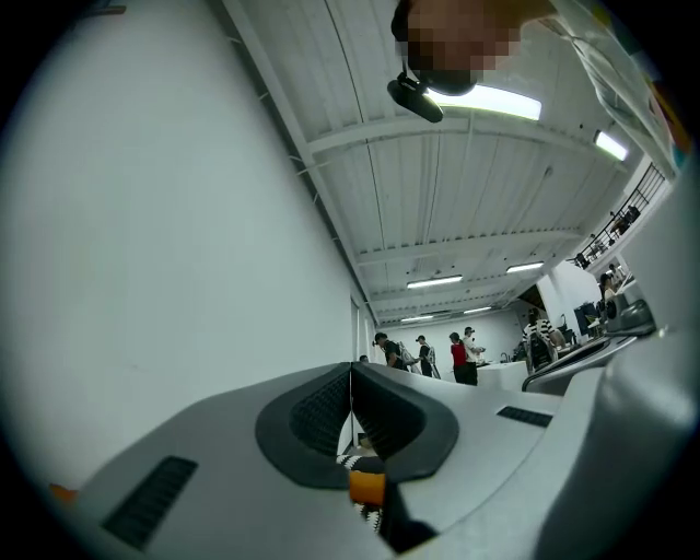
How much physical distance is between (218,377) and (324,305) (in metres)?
1.237

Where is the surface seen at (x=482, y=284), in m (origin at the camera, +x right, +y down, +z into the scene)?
(3.850, 0.144, 4.078)

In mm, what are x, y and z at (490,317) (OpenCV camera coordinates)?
(5576, 1513, 5369)

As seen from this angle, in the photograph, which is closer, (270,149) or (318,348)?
(270,149)

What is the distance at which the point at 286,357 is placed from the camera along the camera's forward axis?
0.911 meters

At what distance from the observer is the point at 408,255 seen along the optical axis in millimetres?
2722

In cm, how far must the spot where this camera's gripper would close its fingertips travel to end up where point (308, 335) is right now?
125.1

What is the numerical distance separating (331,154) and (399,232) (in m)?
1.519

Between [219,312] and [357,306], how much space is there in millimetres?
3996

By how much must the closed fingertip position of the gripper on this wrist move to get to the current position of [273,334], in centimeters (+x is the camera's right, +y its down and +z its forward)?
(-43.9, 25.0, 74.1)

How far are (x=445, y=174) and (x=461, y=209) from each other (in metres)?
0.704

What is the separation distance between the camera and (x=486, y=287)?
4.565 meters

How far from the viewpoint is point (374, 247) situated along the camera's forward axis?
9.216 feet

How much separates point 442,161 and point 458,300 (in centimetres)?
531.8

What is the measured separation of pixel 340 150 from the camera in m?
1.378

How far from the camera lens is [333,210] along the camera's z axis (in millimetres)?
1850

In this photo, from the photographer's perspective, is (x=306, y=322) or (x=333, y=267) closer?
(x=306, y=322)

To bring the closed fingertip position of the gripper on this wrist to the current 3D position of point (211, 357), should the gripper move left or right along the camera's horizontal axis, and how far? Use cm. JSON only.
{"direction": "left", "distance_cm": 51.3}

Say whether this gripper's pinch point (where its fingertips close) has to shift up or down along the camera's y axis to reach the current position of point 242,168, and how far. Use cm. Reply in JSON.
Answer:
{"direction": "up", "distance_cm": 66.4}

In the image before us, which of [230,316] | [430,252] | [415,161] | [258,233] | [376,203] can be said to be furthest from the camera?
[430,252]

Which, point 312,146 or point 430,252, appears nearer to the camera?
point 312,146

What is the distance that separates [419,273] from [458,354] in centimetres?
215.2

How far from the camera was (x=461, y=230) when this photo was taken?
2430mm

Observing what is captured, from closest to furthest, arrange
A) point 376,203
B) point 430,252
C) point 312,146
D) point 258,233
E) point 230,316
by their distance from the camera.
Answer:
point 230,316
point 258,233
point 312,146
point 376,203
point 430,252

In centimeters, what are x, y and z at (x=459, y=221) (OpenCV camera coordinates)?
(172.1, -92.7, 225.7)

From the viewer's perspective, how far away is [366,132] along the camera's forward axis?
1118 millimetres

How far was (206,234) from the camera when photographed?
512mm
